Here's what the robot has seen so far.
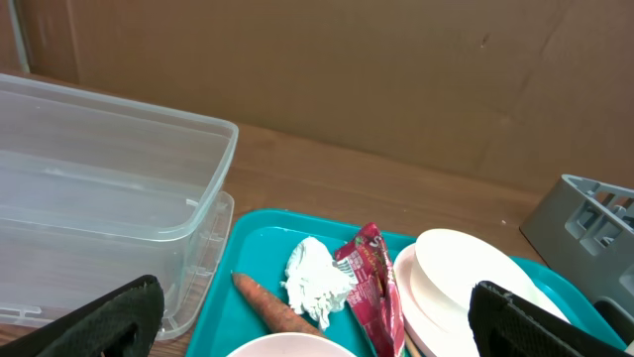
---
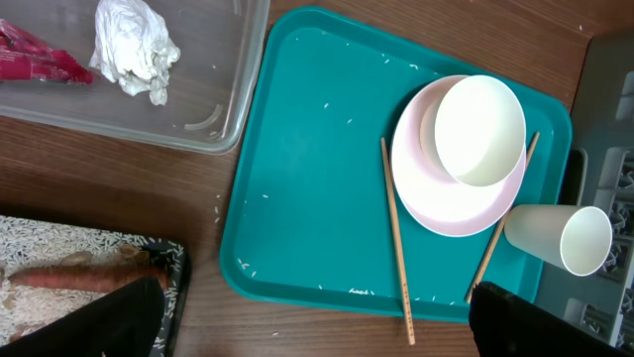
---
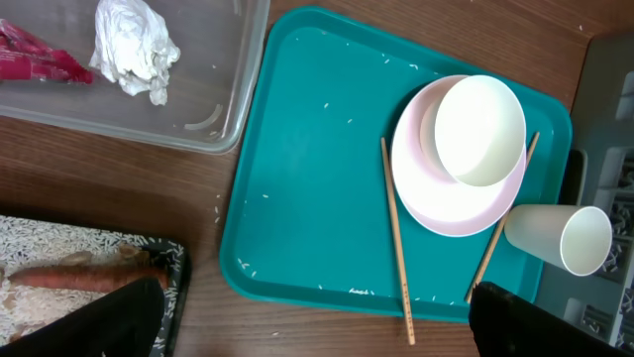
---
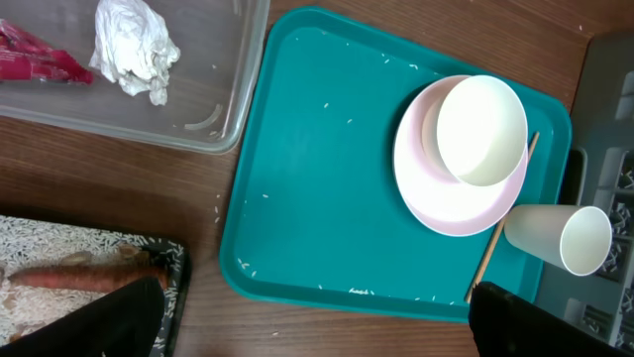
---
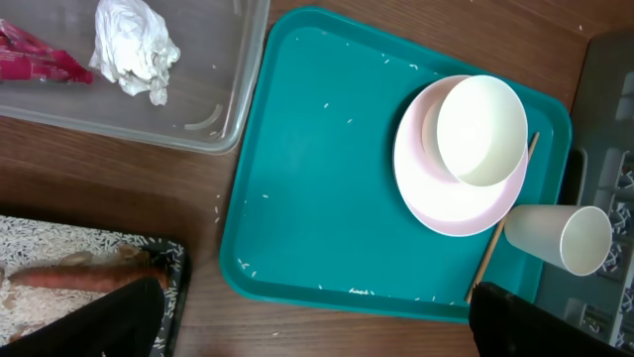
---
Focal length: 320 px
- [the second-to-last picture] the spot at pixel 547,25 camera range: 42.1 cm
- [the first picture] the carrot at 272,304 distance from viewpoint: 25.8 cm
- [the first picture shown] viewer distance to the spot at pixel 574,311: 36.5 cm
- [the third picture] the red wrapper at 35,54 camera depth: 24.4 cm
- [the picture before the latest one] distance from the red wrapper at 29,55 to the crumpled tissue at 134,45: 7.5 cm
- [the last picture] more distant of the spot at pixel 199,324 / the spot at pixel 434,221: the spot at pixel 434,221
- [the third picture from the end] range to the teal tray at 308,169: 34.4 cm
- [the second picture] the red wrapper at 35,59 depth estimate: 24.7 cm
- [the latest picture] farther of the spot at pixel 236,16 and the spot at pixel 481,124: the spot at pixel 481,124
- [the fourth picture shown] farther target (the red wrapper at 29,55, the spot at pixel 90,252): the spot at pixel 90,252
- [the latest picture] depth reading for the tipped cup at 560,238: 33.5 cm
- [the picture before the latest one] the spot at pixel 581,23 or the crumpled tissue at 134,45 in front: the crumpled tissue at 134,45
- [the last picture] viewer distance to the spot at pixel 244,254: 33.2 cm
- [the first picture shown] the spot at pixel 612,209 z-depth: 48.4 cm
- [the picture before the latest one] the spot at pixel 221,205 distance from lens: 32.5 cm
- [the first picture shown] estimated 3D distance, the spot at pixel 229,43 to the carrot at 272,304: 45.9 cm
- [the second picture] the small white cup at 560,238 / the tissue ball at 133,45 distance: 44.6 cm
